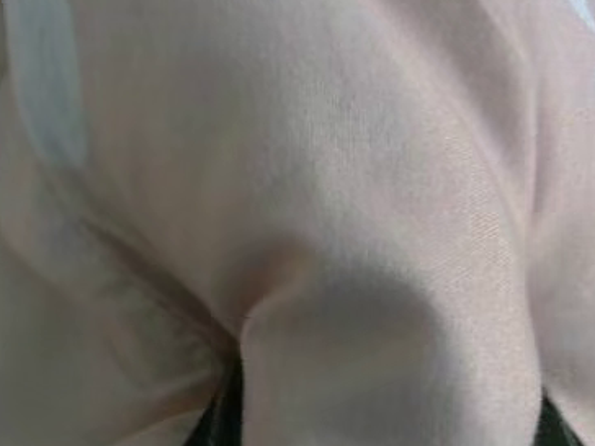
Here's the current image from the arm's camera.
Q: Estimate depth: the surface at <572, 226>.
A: 0.098 m
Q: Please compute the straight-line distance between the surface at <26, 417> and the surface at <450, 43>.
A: 0.084 m
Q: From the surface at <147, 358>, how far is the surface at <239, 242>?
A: 0.032 m
